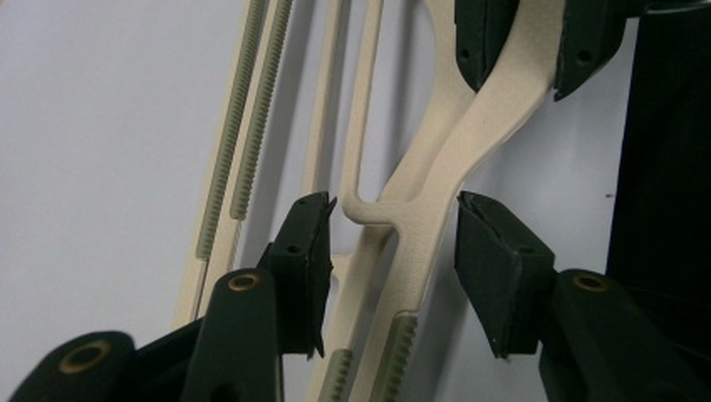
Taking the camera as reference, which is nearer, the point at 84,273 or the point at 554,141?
the point at 554,141

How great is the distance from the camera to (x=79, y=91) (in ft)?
0.754

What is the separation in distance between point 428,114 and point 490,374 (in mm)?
80

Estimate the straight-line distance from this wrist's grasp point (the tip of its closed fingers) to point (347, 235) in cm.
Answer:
1.7

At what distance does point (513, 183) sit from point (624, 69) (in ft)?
0.170

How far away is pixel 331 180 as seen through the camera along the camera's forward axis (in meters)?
0.143

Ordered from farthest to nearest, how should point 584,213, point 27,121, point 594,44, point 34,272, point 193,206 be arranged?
1. point 27,121
2. point 34,272
3. point 193,206
4. point 584,213
5. point 594,44

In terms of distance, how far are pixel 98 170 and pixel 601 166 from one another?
23.5 centimetres

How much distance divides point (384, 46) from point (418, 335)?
116mm

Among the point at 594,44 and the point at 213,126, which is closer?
the point at 594,44

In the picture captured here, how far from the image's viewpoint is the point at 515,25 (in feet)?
0.318

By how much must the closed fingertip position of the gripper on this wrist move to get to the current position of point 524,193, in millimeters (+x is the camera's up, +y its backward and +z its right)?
(10, -3, 44)

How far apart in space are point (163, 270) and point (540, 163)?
0.157 meters

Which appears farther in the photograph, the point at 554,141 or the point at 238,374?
the point at 554,141

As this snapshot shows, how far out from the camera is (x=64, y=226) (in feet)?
0.638

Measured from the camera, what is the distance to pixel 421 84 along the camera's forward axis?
5.60 inches

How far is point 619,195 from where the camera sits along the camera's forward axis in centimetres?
11.4

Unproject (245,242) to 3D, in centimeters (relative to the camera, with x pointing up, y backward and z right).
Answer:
(-1.6, -14.6, -4.4)

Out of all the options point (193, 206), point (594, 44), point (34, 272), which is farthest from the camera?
point (34, 272)

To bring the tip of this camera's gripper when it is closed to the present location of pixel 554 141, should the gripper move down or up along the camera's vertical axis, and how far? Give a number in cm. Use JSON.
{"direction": "up", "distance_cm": 2.7}

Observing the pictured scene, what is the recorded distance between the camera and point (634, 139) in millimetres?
115

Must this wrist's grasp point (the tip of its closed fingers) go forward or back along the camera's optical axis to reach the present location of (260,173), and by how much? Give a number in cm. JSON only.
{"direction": "forward", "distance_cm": 4.4}

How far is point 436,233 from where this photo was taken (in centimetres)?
9.5

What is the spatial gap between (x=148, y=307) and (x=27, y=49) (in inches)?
9.94

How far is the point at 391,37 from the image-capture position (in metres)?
0.154

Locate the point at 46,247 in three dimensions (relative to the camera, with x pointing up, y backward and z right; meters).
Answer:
(-0.025, -0.195, -0.168)

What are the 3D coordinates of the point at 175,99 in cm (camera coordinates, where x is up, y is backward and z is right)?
(5.4, -19.4, -9.7)
